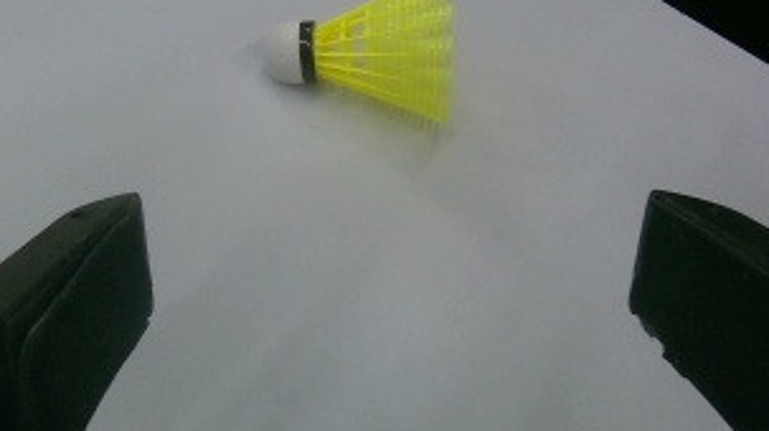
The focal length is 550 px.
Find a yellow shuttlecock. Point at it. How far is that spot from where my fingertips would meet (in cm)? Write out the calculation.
Where the fingertips would meet: at (383, 219), depth ~ 11.4 cm
Yellow shuttlecock: at (376, 49), depth ~ 22.7 cm
Ahead = object depth - fingertip depth = 22.7 - 11.4 = 11.3 cm
Right of the fingertips ~ 0.7 cm
Down from the fingertips ~ -6.2 cm
Straight-line distance = sqrt(ahead**2 + right**2 + down**2) = sqrt(11.3**2 + 0.7**2 + (-6.2)**2) = 12.9 cm
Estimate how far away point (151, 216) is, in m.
0.199
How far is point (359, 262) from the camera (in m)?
0.205
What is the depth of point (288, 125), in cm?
23.7
